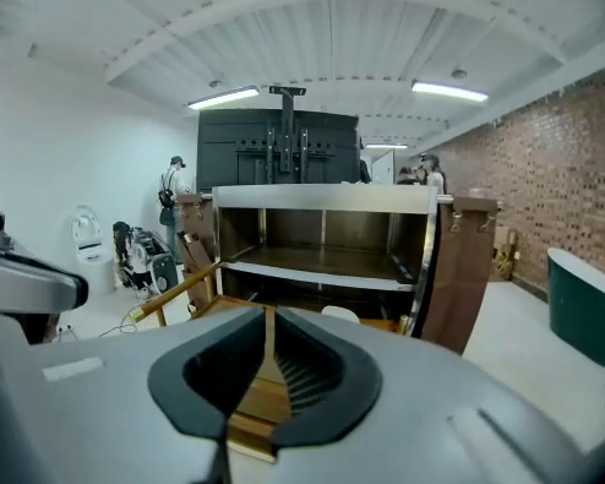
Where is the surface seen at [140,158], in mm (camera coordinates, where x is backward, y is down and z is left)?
(-1930, -1187, 2395)

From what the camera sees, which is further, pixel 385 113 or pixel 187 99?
pixel 385 113

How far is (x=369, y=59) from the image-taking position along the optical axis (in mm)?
1817

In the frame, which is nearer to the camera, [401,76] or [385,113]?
[401,76]

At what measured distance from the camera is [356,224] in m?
0.974

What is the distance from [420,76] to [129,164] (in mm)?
4741

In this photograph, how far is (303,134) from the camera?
1044 mm

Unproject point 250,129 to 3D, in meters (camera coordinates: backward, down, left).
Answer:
(-1.077, -0.764, 0.338)

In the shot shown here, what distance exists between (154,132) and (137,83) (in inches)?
33.25

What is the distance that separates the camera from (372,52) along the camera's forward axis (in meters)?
1.657

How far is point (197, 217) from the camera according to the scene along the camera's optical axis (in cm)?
69.6

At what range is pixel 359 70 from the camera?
208.8cm

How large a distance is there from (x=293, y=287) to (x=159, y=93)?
3.549 metres

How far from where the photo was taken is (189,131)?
9.140 ft

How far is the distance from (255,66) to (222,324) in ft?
10.081

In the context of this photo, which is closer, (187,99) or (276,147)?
(276,147)

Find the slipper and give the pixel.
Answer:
(341, 315)

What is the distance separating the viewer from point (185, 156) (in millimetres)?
2828
